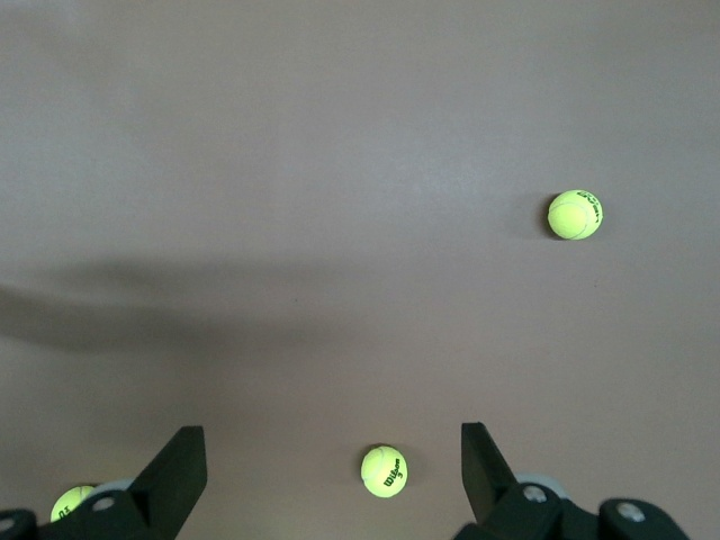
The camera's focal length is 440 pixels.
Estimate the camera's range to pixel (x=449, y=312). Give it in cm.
Around 63.2 cm
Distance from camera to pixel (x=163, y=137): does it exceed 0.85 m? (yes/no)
No
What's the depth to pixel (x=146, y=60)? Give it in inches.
Around 22.9 in
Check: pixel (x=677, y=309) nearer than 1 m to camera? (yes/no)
Yes
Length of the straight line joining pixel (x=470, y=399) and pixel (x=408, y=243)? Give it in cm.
Around 25.4 cm
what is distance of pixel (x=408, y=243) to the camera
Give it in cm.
Around 61.7 cm
